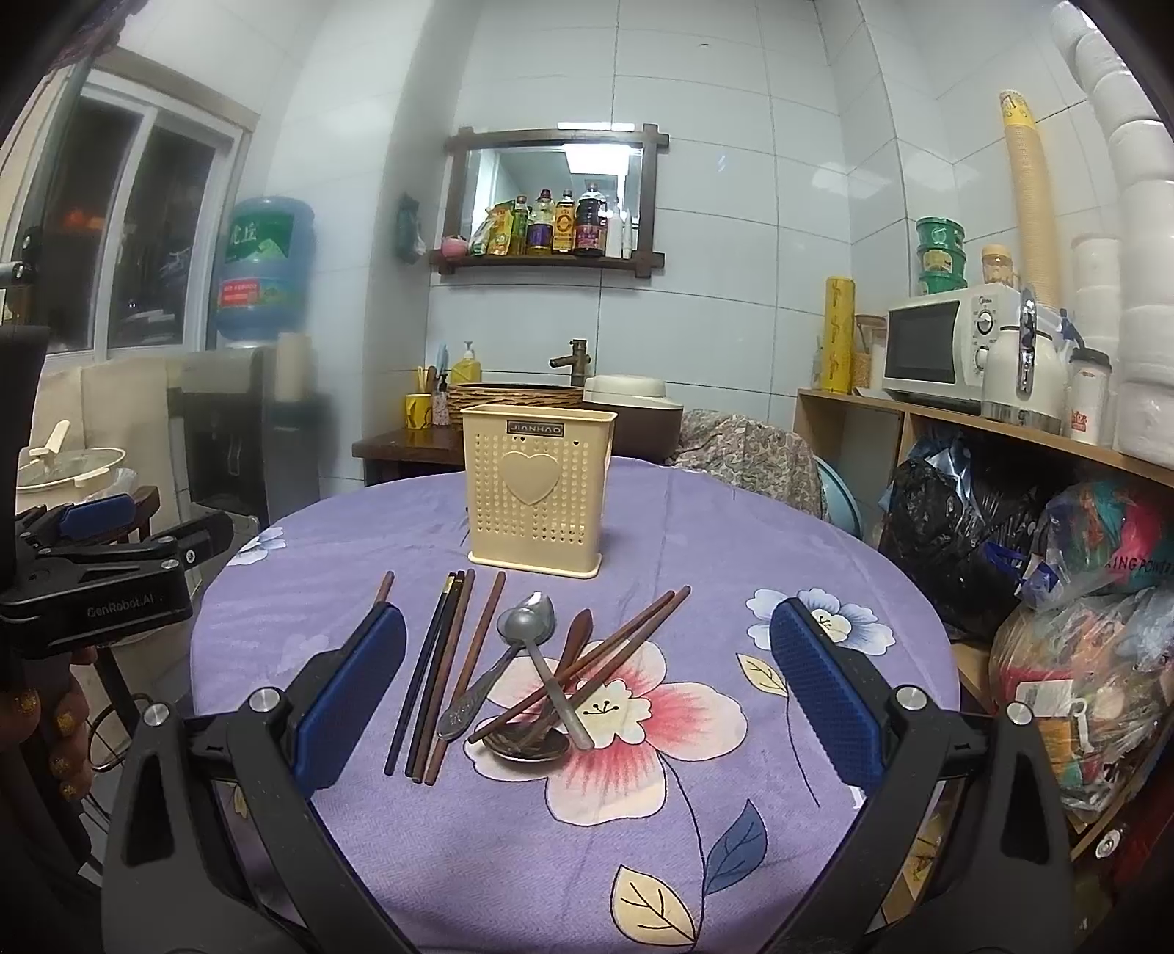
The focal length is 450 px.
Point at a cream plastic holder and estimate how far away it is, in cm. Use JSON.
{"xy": [540, 492], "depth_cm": 41.4}
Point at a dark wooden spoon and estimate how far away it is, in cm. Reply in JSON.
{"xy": [577, 639], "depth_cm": 31.5}
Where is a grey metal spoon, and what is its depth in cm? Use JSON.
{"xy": [514, 646], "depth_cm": 30.7}
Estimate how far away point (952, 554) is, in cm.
56.9
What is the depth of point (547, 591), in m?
0.399
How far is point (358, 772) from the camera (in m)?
0.176
